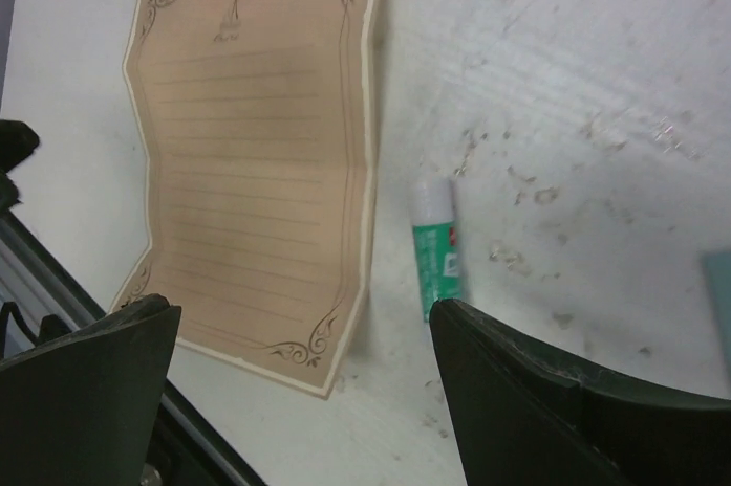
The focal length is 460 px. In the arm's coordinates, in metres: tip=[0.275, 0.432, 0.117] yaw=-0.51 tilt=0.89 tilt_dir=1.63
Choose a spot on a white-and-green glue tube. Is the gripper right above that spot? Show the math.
White-and-green glue tube: at (430, 204)
Going straight down, the gripper lands at: (417, 260)
Gap right in the picture ≈ 0.011 m
Gap up in the picture ≈ 0.030 m
Picture right, in the arm's axes = (cos(yaw), sin(yaw)) = (cos(-0.51), sin(-0.51)) = (0.873, -0.488)
Picture up, in the arm's axes = (-sin(yaw), cos(yaw)) = (0.488, 0.873)
Move = gap right * picture right + gap up * picture up = 0.011 * (0.873, -0.488) + 0.030 * (0.488, 0.873) = (0.024, 0.021) m
Goal = tip + move = (0.275, 0.432) + (0.024, 0.021) = (0.299, 0.453) m
Distance to move = sqrt(0.024^2 + 0.021^2) = 0.032 m
Lined up (within 0.02 m)? 0.032 >= 0.02, so no
